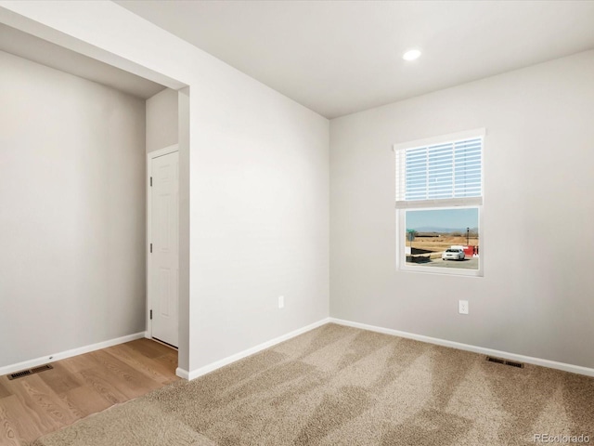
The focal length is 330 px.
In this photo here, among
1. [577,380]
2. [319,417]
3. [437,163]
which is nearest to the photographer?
[319,417]

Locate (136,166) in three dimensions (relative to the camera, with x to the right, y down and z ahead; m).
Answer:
(-1.81, -0.63, 3.71)

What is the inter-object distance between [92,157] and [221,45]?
1.78 m

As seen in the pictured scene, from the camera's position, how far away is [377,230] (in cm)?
381

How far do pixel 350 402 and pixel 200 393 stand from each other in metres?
1.07

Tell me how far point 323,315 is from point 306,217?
127cm

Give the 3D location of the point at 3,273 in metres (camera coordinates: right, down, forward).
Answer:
(-2.45, 0.42, 2.74)

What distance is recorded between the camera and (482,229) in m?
3.18

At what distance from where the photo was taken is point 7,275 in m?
2.76

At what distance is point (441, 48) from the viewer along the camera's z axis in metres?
2.63

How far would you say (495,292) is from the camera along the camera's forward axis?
306 centimetres

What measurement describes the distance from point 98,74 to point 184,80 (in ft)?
3.95

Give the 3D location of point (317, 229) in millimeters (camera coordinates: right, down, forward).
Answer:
(259, 86, 4086)

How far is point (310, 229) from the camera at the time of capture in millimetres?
3967

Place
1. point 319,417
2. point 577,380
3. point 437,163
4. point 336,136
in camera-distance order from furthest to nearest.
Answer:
1. point 336,136
2. point 437,163
3. point 577,380
4. point 319,417

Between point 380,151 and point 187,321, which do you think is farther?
point 380,151

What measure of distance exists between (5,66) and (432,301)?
14.7ft

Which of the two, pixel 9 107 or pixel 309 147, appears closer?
pixel 9 107

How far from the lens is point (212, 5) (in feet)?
7.01

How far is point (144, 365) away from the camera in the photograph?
2.91 m

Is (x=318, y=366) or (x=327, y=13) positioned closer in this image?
(x=327, y=13)

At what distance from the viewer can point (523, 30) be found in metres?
2.38

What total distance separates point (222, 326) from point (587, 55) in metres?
3.76
